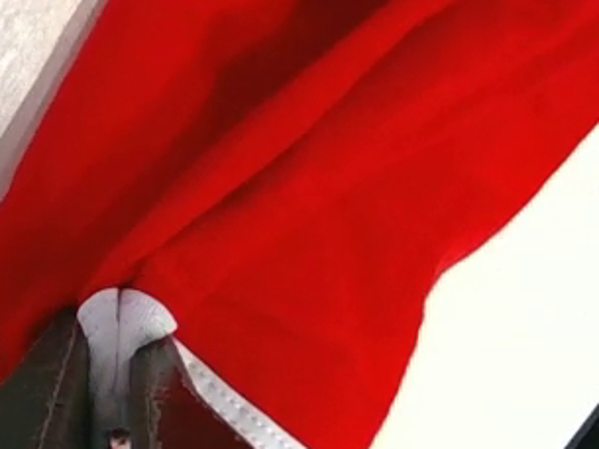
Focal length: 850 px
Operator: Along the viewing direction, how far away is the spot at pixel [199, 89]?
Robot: 0.149 m.
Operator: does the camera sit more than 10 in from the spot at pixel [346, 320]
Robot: Nope.
